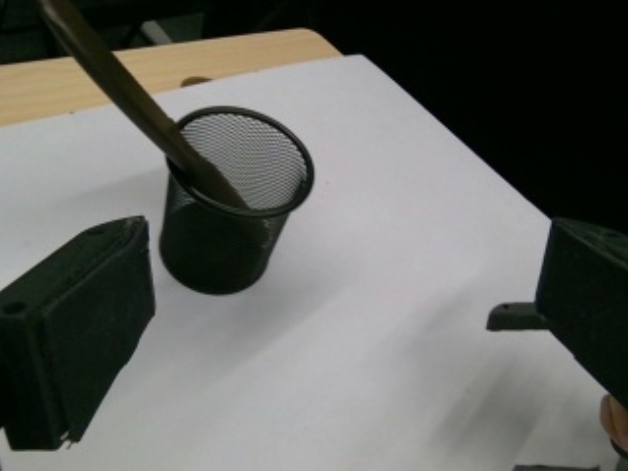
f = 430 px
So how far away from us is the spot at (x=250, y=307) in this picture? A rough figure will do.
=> 31 centimeters
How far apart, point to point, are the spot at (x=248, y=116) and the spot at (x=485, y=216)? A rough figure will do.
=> 31 centimeters
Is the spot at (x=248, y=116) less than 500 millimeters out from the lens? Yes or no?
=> yes
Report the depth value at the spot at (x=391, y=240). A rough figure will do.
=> 40 centimeters
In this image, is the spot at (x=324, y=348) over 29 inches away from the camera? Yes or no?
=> no
